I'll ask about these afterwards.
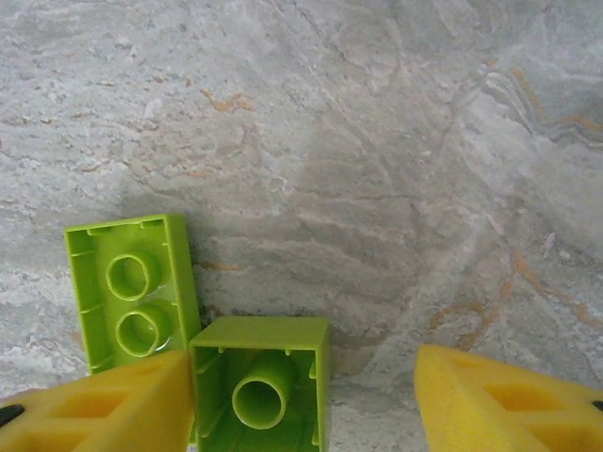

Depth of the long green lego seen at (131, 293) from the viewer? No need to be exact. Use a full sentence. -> The long green lego seen at (131, 293) appears at a camera distance of 0.10 m.
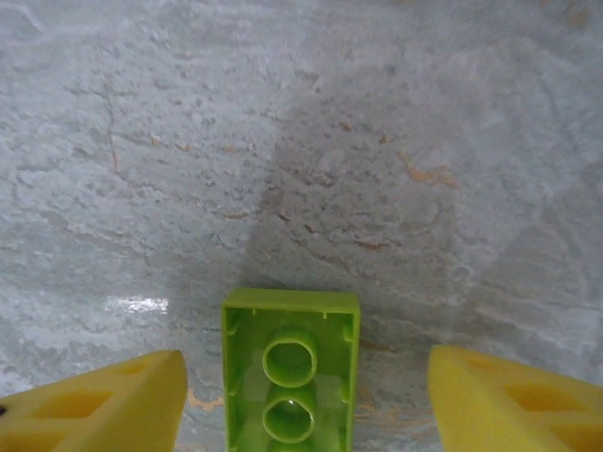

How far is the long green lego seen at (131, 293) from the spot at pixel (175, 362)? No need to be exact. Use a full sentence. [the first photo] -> The estimated distance from the spot at pixel (175, 362) to the long green lego seen at (131, 293) is 0.03 m.
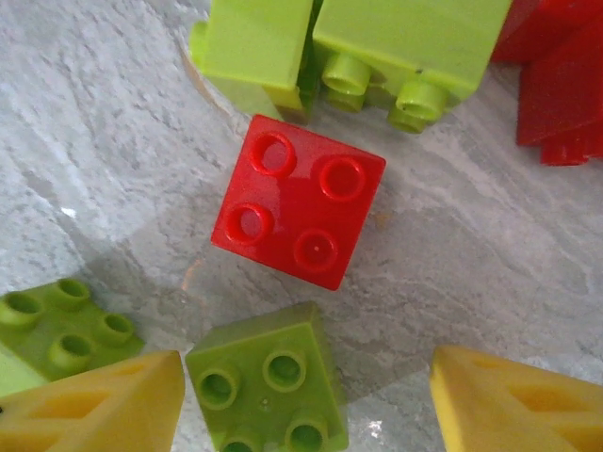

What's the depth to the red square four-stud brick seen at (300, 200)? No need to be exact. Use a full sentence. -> From the look of it, the red square four-stud brick seen at (300, 200) is 0.08 m from the camera.
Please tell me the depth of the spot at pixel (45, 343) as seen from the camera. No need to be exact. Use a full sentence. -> From the lens, the spot at pixel (45, 343) is about 0.08 m away.
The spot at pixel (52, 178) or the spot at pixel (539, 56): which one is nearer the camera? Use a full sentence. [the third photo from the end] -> Between the spot at pixel (52, 178) and the spot at pixel (539, 56), the one closer to the camera is the spot at pixel (539, 56).
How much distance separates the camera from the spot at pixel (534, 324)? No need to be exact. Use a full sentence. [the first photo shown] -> Seen from the camera, the spot at pixel (534, 324) lies at a depth of 0.10 m.
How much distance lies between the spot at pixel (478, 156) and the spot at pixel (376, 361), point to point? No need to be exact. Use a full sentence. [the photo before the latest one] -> The straight-line distance between the spot at pixel (478, 156) and the spot at pixel (376, 361) is 0.06 m.
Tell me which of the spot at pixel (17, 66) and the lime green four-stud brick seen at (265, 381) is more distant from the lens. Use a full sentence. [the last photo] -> For the spot at pixel (17, 66) versus the lime green four-stud brick seen at (265, 381), the deeper object is the spot at pixel (17, 66).
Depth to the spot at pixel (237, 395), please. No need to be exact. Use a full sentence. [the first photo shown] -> The camera is separated from the spot at pixel (237, 395) by 0.09 m.
